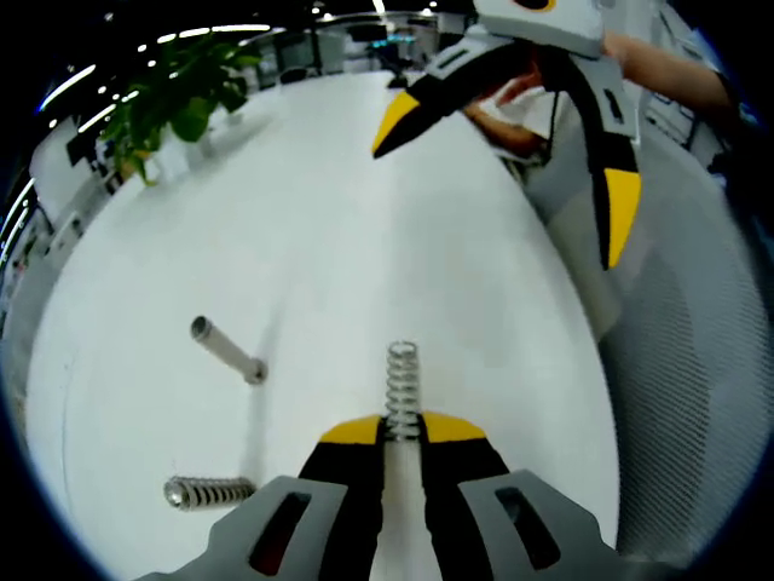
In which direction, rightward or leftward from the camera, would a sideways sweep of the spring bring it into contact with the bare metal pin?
leftward
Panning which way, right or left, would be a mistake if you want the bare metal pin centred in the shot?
right
